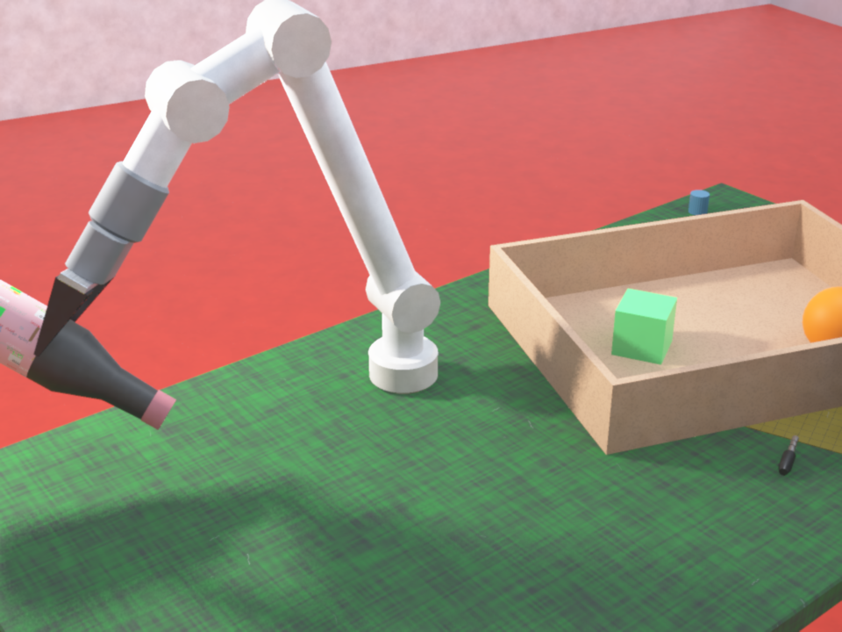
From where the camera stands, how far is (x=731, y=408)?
107.9 cm

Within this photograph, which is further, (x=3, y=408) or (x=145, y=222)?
(x=3, y=408)

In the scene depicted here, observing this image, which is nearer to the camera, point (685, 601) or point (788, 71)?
point (685, 601)

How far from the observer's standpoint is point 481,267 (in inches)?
109.75

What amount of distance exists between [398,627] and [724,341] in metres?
0.537

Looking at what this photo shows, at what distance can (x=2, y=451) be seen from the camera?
1.063 m

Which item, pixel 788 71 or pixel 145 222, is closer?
pixel 145 222

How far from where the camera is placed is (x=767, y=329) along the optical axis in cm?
125.1

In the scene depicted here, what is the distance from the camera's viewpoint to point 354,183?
1023mm

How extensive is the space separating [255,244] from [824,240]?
5.905 ft

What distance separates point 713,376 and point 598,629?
0.961ft

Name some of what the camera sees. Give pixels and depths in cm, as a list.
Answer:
- bottle (72,361): 95.1 cm
- cap (698,202): 151.3 cm

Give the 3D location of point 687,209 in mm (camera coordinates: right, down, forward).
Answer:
(356, -142, 1540)

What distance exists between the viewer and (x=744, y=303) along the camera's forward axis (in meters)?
1.303

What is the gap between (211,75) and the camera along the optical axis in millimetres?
928

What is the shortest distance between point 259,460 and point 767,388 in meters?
0.477

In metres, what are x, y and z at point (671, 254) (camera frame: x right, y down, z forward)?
(0.292, -0.071, 1.343)

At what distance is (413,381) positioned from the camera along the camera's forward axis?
1137mm
